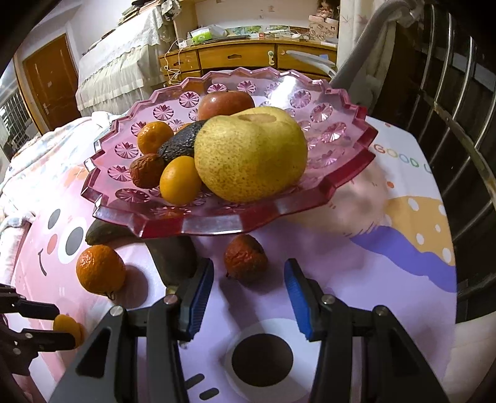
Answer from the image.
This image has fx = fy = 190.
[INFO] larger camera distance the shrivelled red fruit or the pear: The shrivelled red fruit
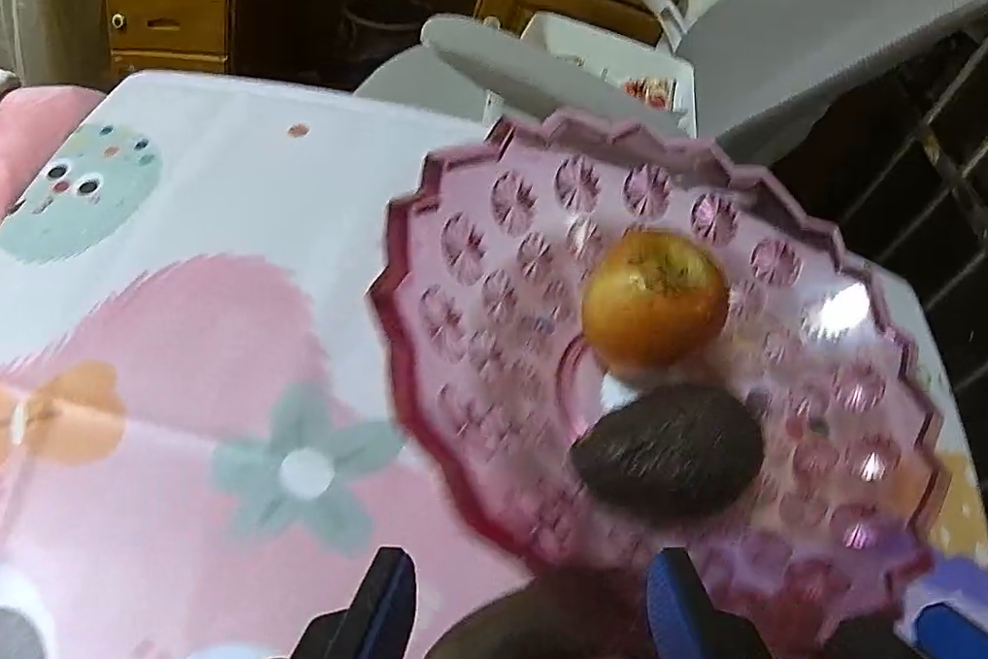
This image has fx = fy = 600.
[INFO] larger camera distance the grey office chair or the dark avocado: The grey office chair
